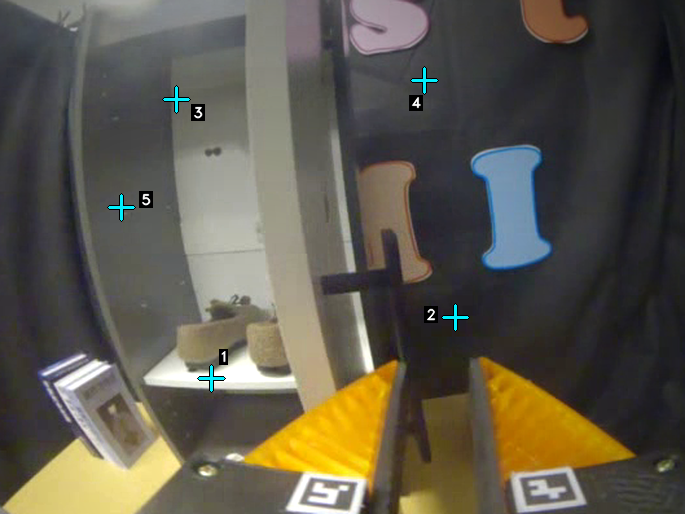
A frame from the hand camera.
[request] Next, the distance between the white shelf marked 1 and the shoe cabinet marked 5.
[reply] roughly 31.3 cm
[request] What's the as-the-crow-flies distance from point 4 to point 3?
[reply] roughly 54.5 cm
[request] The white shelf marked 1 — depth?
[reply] roughly 58.1 cm
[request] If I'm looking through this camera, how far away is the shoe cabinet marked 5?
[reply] roughly 58.8 cm
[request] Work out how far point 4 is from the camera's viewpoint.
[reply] roughly 86.6 cm
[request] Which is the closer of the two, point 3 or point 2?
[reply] point 3
